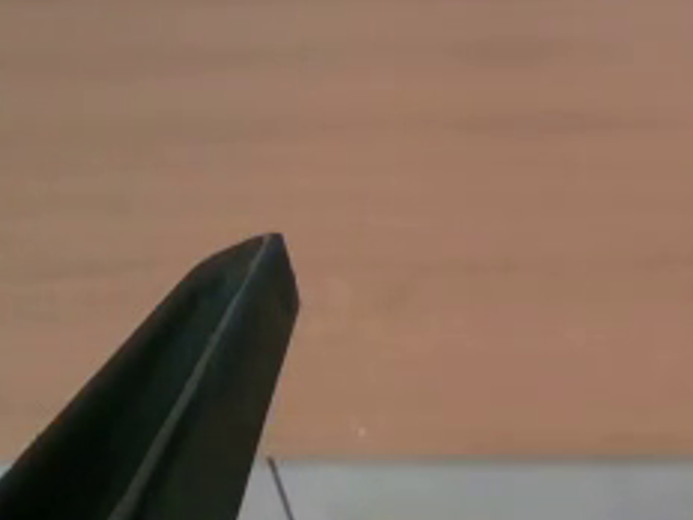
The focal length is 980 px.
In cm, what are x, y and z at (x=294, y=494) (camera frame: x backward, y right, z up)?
(-44.8, -2.2, -10.5)

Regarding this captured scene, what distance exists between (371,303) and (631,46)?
305mm

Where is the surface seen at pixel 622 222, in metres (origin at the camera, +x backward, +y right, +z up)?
(-0.493, 0.144, 0.021)

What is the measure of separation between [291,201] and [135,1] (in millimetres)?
339

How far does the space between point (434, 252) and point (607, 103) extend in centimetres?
18.0

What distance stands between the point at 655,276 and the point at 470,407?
120 millimetres

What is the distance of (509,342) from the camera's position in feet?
1.428

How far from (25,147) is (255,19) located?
0.662ft

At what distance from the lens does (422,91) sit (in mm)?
637

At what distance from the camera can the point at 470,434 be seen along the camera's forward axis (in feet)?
1.300

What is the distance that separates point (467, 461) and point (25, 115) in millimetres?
409

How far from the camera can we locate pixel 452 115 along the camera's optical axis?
60.7 centimetres

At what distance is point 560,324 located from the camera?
438 millimetres

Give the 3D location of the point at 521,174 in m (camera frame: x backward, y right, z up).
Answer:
(-0.543, 0.099, 0.049)

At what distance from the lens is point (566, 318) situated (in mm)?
441

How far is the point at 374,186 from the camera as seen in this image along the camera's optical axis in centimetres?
55.4

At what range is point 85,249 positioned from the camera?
21.61 inches

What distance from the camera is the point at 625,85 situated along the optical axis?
1.999ft
